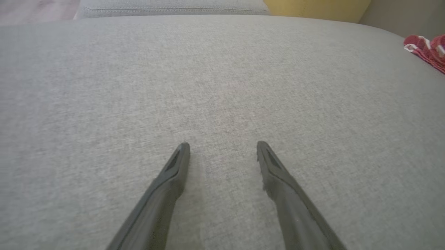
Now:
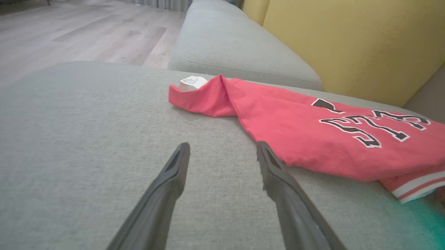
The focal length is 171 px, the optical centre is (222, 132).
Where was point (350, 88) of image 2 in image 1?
[301, 10]
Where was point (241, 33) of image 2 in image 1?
out of view
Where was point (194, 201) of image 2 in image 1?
[41, 192]
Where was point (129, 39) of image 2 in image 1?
[40, 11]
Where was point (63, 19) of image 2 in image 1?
out of view
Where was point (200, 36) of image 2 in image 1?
out of view
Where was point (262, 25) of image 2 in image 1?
out of view
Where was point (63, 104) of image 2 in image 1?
out of view
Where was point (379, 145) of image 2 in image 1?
moved
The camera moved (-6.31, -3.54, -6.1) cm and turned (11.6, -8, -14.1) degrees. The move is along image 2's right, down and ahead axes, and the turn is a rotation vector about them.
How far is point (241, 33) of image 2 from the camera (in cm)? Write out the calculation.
Same point in image 1: out of view, so can't triangulate
Estimated depth ≈ 77.4 cm
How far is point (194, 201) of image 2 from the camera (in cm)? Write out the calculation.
Same point in image 1: (41, 192)
Lens distortion: too large to triangulate
Estimated depth ≈ 15.1 cm
